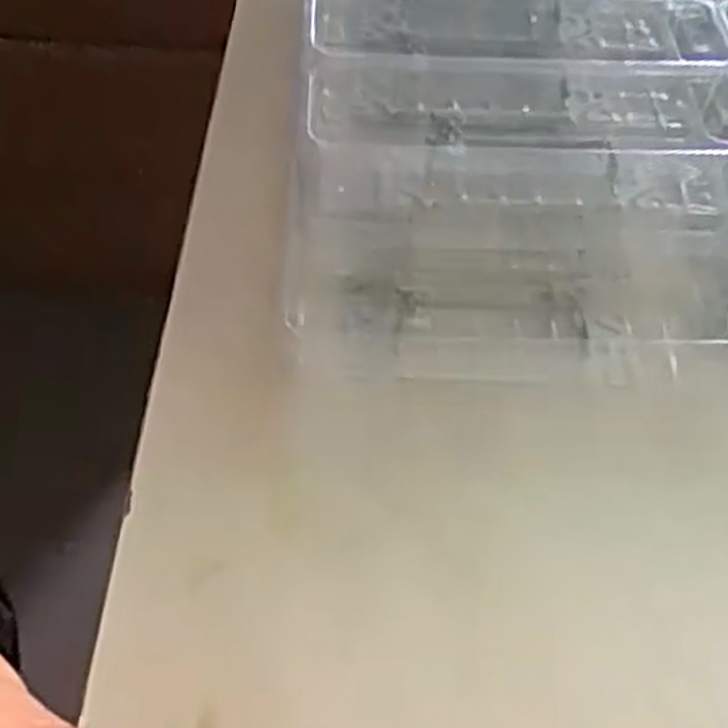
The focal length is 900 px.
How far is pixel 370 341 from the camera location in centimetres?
35.1

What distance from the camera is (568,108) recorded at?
0.352m

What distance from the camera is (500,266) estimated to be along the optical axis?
339 mm

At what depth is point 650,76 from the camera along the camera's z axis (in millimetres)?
343

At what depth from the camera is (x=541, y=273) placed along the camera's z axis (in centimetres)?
33.9

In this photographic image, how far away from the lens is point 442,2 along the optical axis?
0.375 meters

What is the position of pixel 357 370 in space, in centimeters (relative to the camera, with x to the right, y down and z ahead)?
(-0.1, 0.1, 35.0)

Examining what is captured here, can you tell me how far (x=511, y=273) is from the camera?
0.340m

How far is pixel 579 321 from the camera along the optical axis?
34.1 cm

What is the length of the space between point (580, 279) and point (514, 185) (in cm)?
4.5

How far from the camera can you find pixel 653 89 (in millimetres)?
349

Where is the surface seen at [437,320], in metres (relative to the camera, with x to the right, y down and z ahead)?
(0.030, -0.018, 0.346)

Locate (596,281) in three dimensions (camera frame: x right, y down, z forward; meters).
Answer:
(0.090, -0.032, 0.335)
